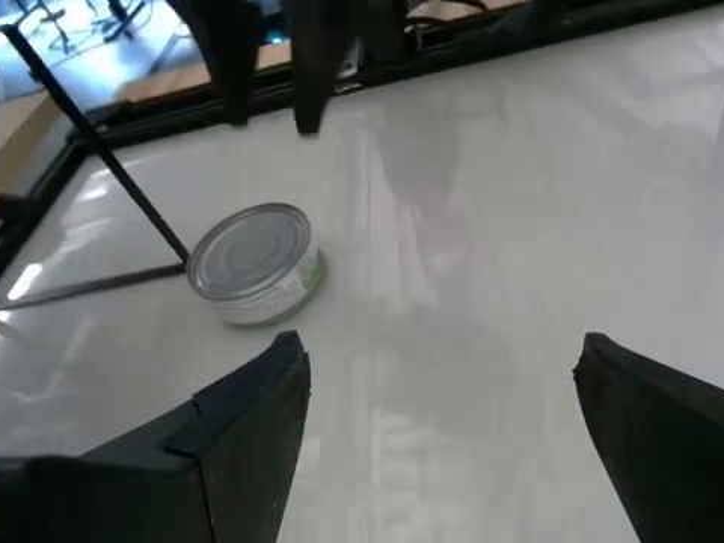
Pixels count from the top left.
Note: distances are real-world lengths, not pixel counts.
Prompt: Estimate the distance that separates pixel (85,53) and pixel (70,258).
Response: Around 4086 mm.

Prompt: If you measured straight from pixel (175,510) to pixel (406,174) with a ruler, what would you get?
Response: Around 361 mm.

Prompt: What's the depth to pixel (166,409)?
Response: Around 307 mm.

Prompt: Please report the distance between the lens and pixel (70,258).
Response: Around 457 mm.

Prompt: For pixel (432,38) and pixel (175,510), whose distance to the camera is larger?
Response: Pixel (432,38).

